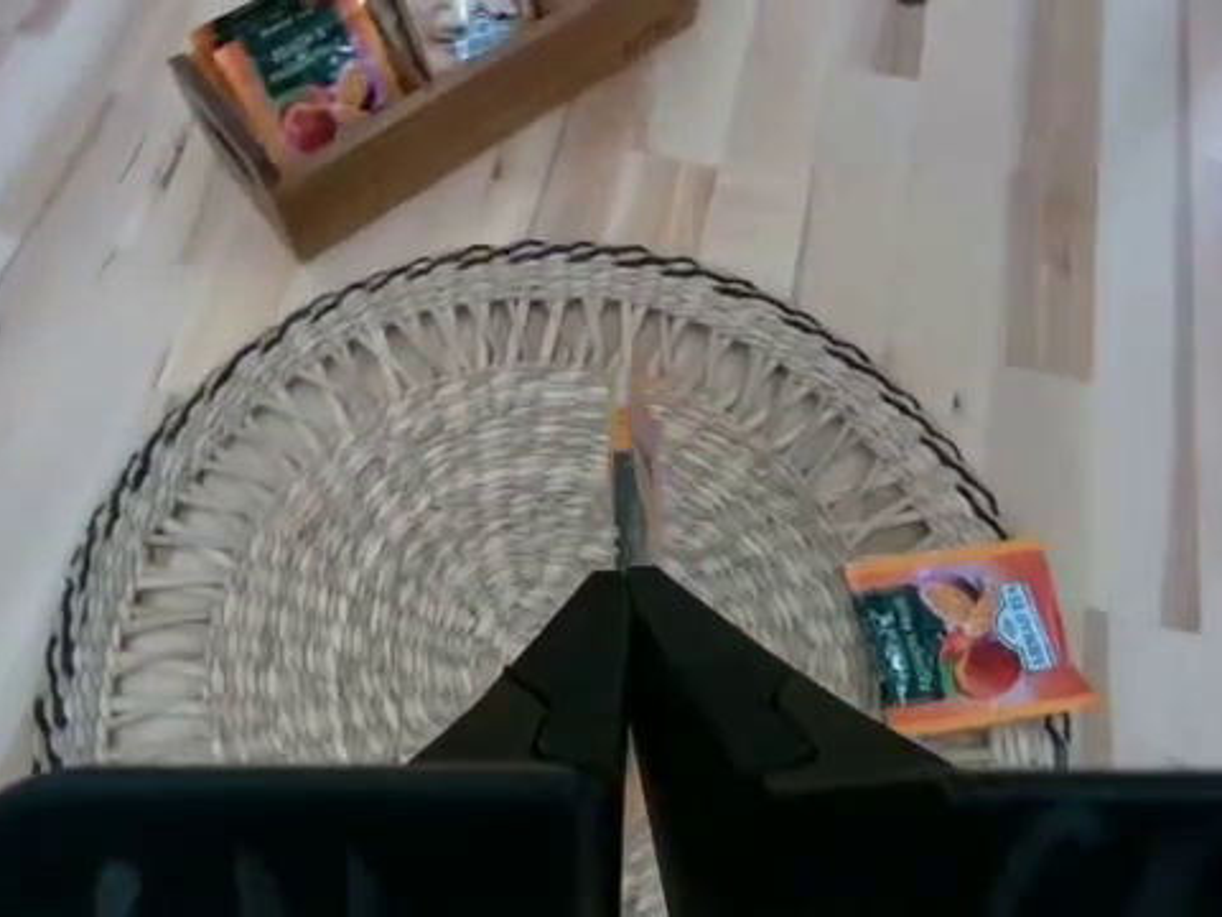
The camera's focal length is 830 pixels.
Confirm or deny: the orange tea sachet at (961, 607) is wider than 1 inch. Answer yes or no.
yes

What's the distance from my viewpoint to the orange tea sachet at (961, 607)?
30.7 centimetres

